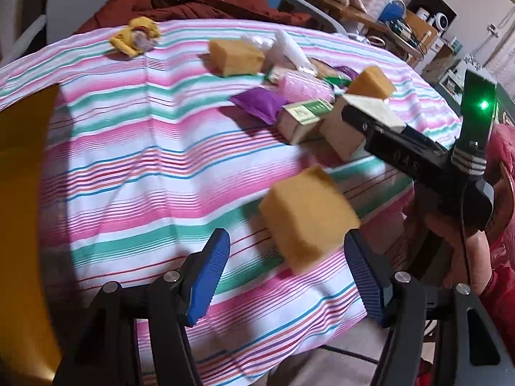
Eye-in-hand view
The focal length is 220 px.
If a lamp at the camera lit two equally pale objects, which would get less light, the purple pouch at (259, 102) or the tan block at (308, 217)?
the purple pouch

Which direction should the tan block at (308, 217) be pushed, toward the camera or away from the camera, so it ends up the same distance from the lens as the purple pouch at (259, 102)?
away from the camera

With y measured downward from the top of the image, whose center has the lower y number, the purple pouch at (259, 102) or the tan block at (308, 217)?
the purple pouch

